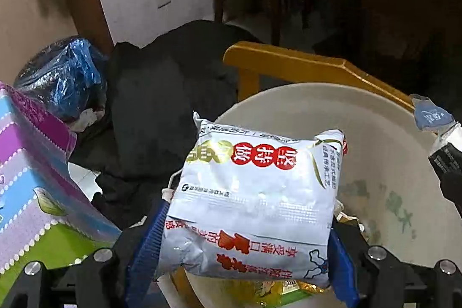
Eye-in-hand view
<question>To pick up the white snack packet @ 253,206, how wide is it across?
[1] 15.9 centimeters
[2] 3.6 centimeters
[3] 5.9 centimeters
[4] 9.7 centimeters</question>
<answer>3</answer>
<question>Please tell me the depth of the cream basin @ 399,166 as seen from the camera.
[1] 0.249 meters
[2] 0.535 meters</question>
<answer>1</answer>
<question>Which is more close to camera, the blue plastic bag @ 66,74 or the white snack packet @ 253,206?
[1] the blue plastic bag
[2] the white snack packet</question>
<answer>2</answer>
